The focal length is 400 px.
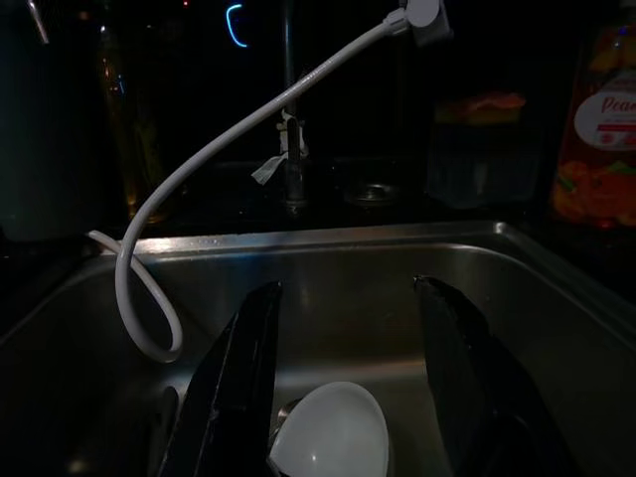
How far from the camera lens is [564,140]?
43.7 cm

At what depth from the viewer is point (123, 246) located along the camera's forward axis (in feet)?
1.09

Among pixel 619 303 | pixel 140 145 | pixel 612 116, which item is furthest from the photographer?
pixel 140 145

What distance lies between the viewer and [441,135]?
0.51 m

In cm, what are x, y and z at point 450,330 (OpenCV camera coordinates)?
(2.8, 2.1, 8.4)

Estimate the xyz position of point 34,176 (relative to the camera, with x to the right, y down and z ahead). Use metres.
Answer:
(-0.296, -0.057, 0.421)

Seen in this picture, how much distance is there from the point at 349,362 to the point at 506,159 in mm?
328

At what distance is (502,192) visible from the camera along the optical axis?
0.52 meters

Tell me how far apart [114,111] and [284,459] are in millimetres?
420

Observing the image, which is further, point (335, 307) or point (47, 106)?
point (335, 307)

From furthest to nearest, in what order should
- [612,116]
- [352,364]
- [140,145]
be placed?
[352,364]
[140,145]
[612,116]

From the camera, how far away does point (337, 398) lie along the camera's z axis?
0.44m

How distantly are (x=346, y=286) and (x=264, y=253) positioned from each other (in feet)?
0.36

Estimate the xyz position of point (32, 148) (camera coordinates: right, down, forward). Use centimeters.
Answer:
(-29.0, -8.4, 41.0)

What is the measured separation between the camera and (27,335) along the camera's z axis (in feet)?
1.17

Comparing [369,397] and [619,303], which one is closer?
[619,303]

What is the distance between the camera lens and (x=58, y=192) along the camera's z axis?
17.20 inches

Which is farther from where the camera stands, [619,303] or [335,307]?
[335,307]

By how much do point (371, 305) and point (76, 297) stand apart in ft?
1.10

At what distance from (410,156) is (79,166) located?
42.3cm

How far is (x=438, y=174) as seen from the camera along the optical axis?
527 millimetres

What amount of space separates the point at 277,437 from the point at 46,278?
0.964ft

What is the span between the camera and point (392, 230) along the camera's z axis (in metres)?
0.50
